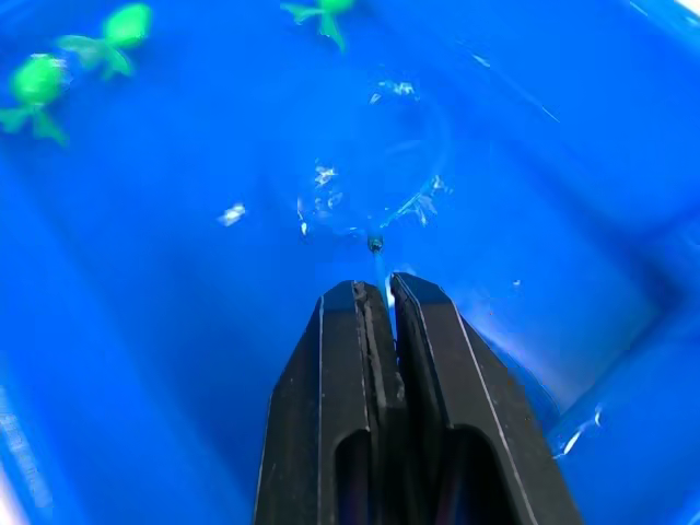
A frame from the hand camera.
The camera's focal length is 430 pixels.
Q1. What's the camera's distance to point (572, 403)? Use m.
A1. Looks like 0.124m.

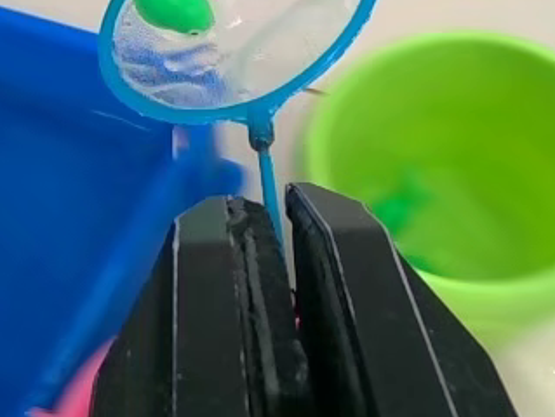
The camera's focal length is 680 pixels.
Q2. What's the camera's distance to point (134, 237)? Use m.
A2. Looks like 0.246m.

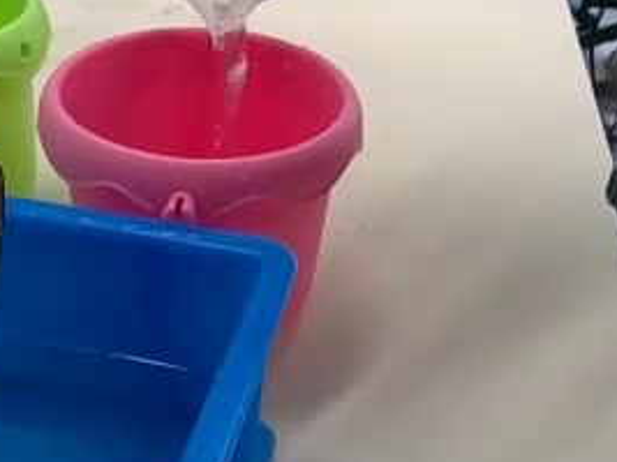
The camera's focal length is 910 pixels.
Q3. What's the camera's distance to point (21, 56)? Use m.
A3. Looks like 0.335m.

